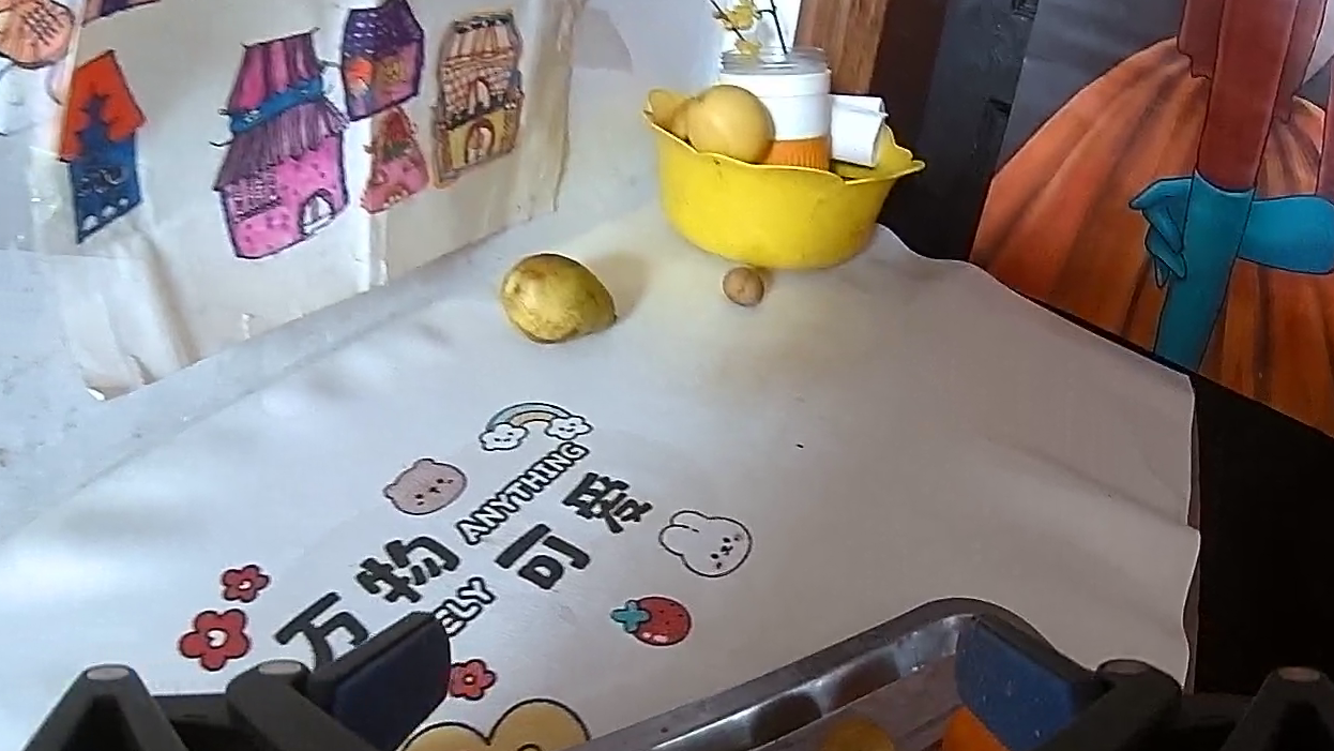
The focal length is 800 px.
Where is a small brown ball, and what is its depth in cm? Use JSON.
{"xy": [744, 286], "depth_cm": 54.1}
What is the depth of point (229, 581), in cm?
28.8
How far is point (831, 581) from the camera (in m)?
0.350
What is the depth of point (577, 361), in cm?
46.3
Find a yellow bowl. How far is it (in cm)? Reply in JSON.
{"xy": [769, 209], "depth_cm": 53.7}
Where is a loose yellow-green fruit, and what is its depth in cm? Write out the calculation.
Pixel: (557, 297)
Endpoints: (503, 310), (603, 284)
Size in pixels = √((603 - 503)² + (310 - 284)²) = 103 px
Physical size ≈ 6.2 cm
Distance = focal length · physical size / size in pixels = 800 · 6.2 / 103 = 48.2 cm
